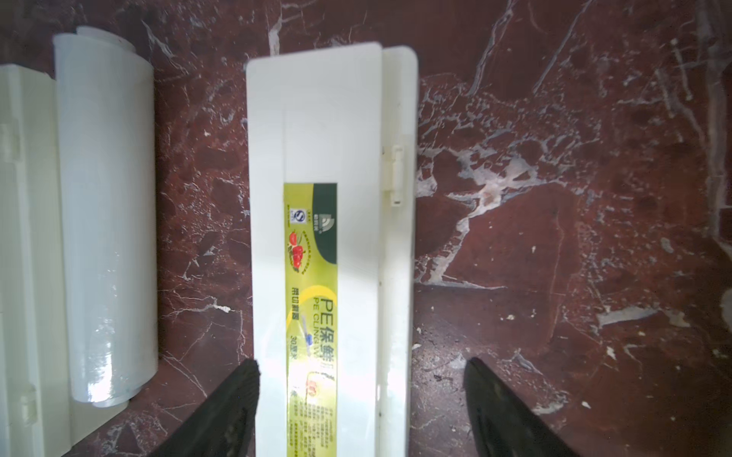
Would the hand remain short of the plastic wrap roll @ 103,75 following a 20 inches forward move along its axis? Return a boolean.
false

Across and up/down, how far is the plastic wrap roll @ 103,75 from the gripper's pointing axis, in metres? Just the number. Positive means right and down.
(-0.222, -0.097)

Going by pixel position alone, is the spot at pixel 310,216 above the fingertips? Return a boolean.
true

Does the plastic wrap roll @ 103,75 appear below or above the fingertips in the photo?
above

